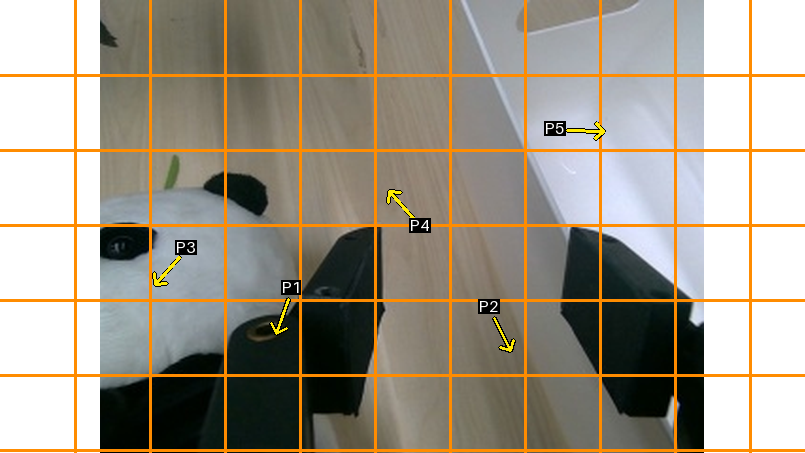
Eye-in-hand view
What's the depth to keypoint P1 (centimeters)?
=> 6.8
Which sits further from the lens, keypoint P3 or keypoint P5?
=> keypoint P5
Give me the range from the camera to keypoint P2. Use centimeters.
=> 25.3
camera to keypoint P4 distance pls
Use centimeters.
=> 30.2
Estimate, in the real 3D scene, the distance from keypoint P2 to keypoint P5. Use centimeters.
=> 18.3
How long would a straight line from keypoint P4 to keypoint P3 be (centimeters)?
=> 16.4
